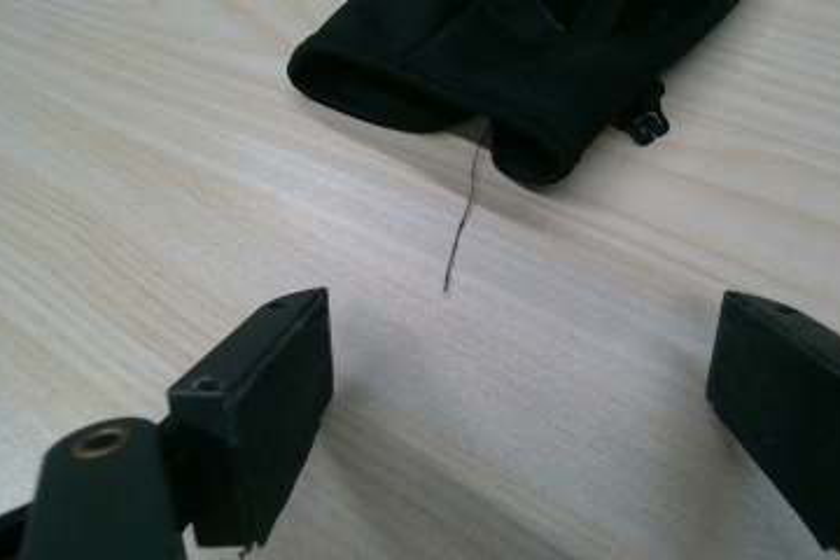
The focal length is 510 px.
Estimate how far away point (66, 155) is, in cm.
14.0
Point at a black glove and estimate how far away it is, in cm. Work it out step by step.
Position in the image: (549, 64)
Edges: (304, 92), (661, 92)
Size in pixels = 661 - 304 = 357 px
Actual size: about 10.0 cm
Distance from the camera = focal length * actual size / size in pixels = 510 * 10.0 / 357 = 14.3 cm
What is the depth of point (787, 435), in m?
0.071
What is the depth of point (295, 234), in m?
0.126
